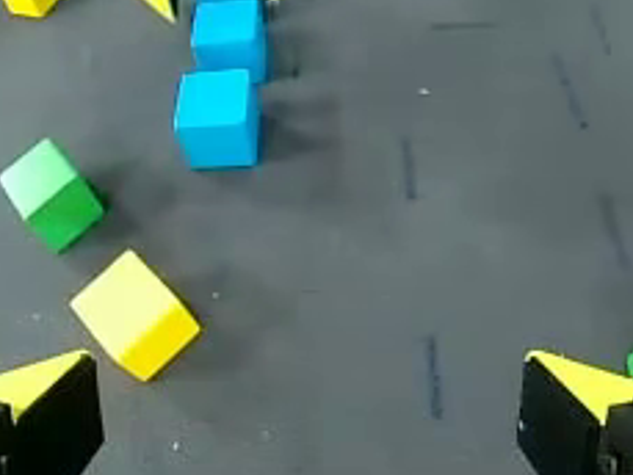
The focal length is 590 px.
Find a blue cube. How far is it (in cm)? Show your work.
Pixel: (216, 122)
Edges: (216, 73), (216, 167)
Size in pixels = 167 - 73 = 94 px
Physical size ~ 4.0 cm
Distance from the camera = focal length * physical size / size in pixels = 590 * 4.0 / 94 = 25.1 cm
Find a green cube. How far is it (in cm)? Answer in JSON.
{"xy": [51, 197], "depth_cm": 21.3}
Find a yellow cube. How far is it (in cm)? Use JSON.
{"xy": [131, 313], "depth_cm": 18.3}
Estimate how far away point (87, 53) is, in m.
0.30
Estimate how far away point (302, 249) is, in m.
0.23
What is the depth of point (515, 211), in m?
0.23
